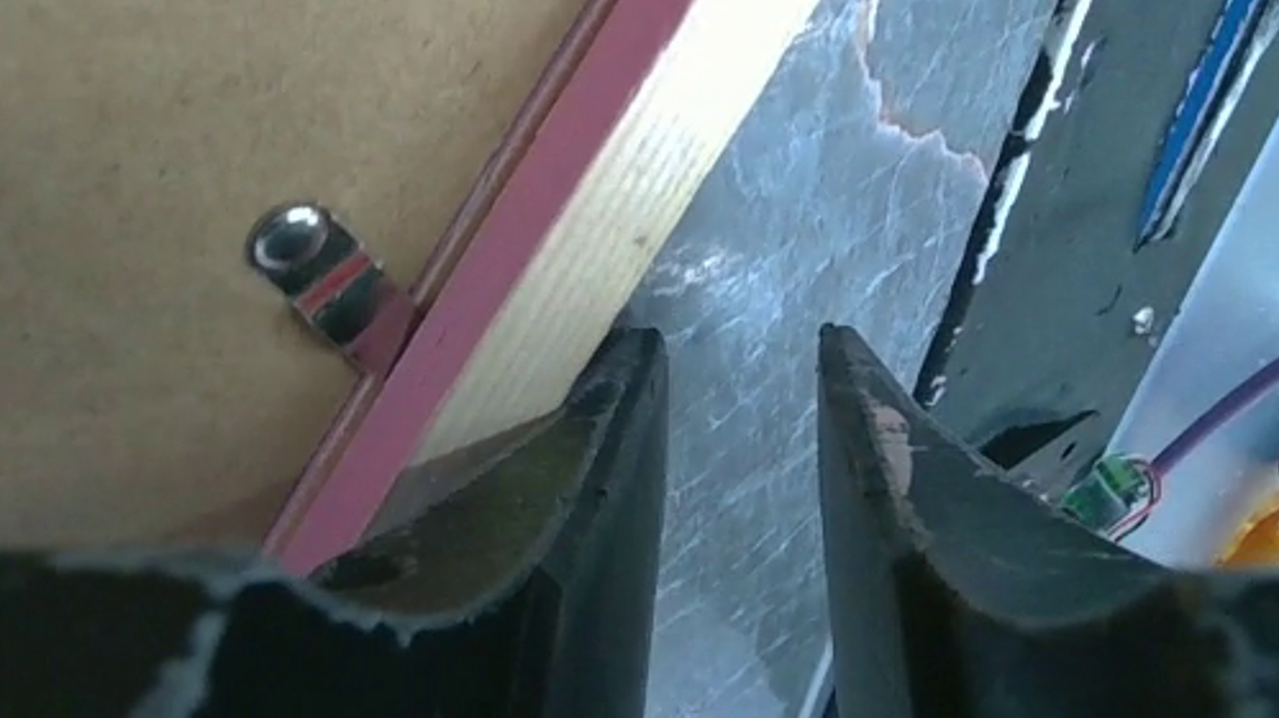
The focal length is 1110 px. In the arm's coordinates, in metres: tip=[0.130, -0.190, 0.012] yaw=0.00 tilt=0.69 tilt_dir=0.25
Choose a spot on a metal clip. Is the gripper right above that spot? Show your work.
Metal clip: at (316, 270)
Where the gripper would land: (691, 305)
Error right in the picture ~ -0.046 m
Error up in the picture ~ 0.039 m
Picture right, in the arm's axes = (cos(yaw), sin(yaw)) = (cos(0.00), sin(0.00)) = (1.000, 0.000)
Picture up, in the arm's axes = (-sin(yaw), cos(yaw)) = (0.000, 1.000)
Move = error right * picture right + error up * picture up = -0.046 * (1.000, 0.000) + 0.039 * (0.000, 1.000) = (-0.046, 0.039) m
Goal = tip + move = (0.130, -0.190) + (-0.046, 0.039) = (0.084, -0.151) m
Length of the move = sqrt((-0.046)**2 + 0.039**2) = 0.060 m
Lined up (within 0.02 m)? 0.060 >= 0.02, so no
